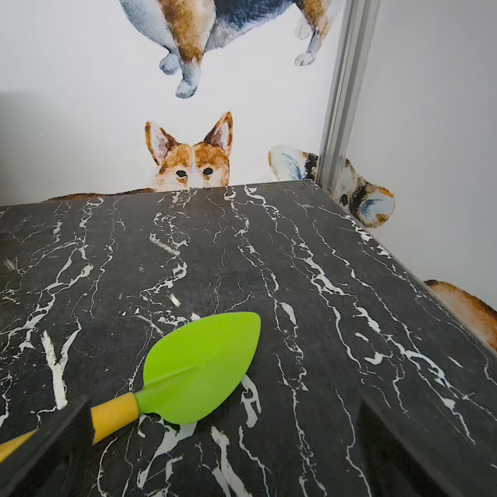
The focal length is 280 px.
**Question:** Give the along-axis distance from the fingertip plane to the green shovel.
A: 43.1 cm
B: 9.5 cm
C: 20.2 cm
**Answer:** B: 9.5 cm

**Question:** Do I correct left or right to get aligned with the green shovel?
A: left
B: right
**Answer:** A: left

